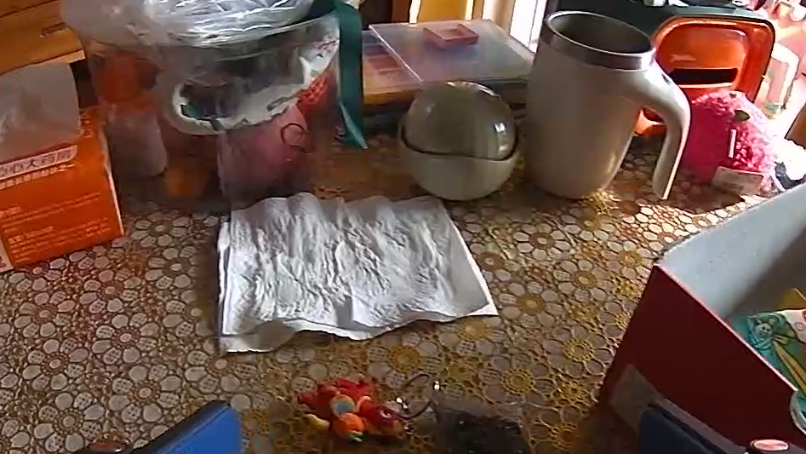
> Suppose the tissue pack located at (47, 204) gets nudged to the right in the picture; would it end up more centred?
yes
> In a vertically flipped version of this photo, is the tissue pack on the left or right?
left
